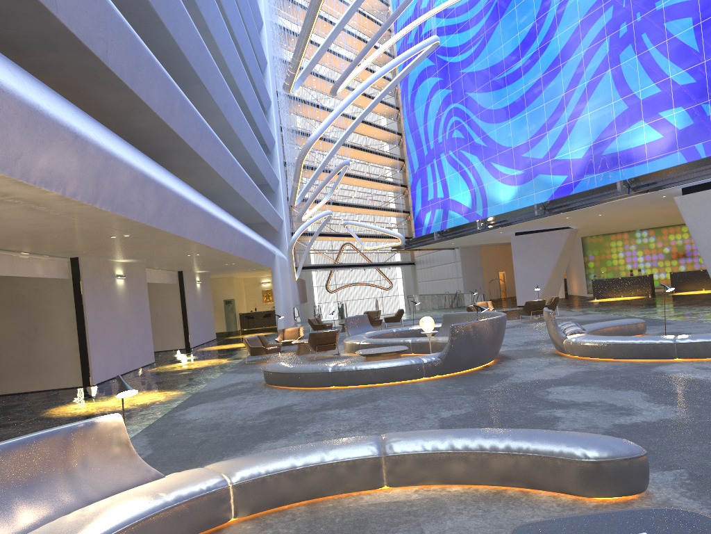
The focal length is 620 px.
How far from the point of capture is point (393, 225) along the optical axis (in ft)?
192

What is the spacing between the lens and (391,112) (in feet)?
204

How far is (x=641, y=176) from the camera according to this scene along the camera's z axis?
20881 mm

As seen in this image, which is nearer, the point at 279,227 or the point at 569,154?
the point at 569,154

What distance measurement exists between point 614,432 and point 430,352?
340 inches

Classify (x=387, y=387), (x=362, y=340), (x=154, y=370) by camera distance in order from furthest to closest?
1. (x=154, y=370)
2. (x=362, y=340)
3. (x=387, y=387)

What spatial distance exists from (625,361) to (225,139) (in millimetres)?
21340

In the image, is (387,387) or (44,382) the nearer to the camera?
(387,387)

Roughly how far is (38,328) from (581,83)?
22.2 m

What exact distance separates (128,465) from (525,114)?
2793cm

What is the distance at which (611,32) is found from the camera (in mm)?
23712

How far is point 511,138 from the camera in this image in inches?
1206

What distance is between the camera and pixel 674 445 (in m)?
6.02

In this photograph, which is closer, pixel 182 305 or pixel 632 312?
pixel 632 312

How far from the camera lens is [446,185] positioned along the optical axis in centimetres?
3745

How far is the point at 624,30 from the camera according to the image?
23.1 m

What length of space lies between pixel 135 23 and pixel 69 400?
31.3 feet

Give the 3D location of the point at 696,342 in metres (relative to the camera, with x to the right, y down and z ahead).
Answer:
(5.91, 0.94, 10.65)

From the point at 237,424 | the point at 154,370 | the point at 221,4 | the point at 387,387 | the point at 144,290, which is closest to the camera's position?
the point at 237,424

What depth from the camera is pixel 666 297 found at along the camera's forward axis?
28828 mm

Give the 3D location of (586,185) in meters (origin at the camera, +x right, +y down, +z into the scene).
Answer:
(9.69, -4.31, 25.83)

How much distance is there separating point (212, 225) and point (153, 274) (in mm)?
8032

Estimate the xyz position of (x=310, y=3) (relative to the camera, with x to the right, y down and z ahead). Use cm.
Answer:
(-117, -742, 1608)
